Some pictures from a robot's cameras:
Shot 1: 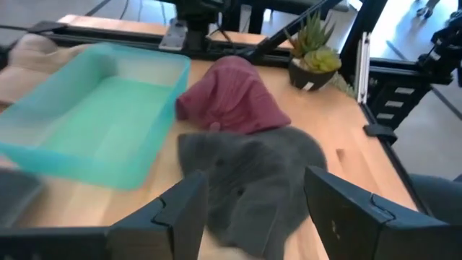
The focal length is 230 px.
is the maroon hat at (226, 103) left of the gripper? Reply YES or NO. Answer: YES.
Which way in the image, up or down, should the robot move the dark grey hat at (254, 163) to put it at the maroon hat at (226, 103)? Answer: Up.
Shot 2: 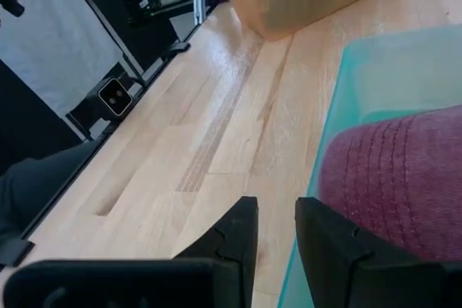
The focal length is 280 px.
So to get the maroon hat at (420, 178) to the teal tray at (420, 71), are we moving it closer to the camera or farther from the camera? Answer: Farther.
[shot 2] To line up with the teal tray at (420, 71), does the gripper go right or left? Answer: Right.
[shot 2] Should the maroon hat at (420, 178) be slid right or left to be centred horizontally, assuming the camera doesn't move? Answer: Left.
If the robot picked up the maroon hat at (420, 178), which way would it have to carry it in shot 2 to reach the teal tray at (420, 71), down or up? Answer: Up.
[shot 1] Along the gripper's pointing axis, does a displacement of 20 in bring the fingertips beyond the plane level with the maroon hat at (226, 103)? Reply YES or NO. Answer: YES.
